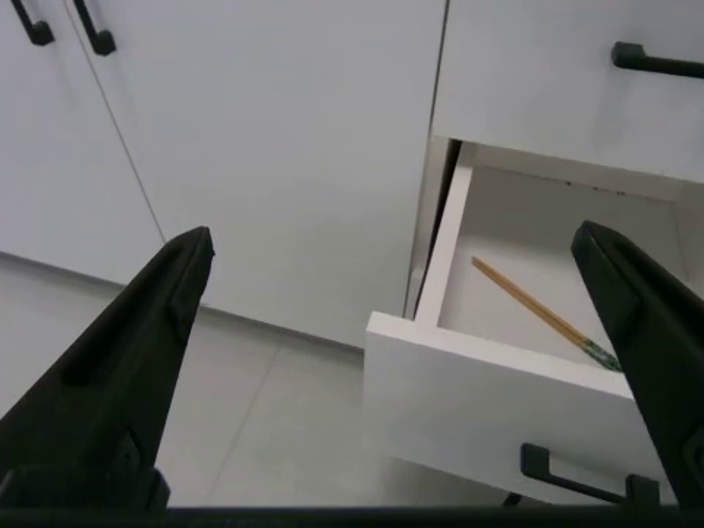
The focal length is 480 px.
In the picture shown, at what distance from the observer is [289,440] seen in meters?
0.79

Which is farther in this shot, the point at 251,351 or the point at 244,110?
the point at 251,351

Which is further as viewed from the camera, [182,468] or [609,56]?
[182,468]

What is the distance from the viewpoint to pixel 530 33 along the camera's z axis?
37.8 cm

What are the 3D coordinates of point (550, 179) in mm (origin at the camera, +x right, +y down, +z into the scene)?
(284, -121, 673)

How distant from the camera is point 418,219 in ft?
1.80

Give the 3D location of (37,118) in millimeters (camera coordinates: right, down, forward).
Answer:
(-408, -189, 620)

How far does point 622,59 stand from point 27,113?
680mm

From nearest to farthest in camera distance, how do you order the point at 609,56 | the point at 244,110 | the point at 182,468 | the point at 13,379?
1. the point at 609,56
2. the point at 244,110
3. the point at 182,468
4. the point at 13,379

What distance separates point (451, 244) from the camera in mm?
425

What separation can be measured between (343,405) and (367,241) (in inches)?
14.22

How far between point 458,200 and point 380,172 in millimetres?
97

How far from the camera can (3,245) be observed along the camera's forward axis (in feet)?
2.90

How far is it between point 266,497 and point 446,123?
620mm

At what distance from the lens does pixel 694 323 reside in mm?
90

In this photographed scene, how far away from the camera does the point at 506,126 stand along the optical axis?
1.436 feet

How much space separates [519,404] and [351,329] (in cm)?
41.2

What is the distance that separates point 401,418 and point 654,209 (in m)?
0.49

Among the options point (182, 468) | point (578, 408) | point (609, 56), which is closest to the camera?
point (578, 408)

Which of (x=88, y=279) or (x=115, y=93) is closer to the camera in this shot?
(x=115, y=93)

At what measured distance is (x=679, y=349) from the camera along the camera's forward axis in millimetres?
86

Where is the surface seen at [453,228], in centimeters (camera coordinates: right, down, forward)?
(9.4, -3.3, 43.9)

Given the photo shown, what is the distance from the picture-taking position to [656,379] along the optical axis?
3.68 inches
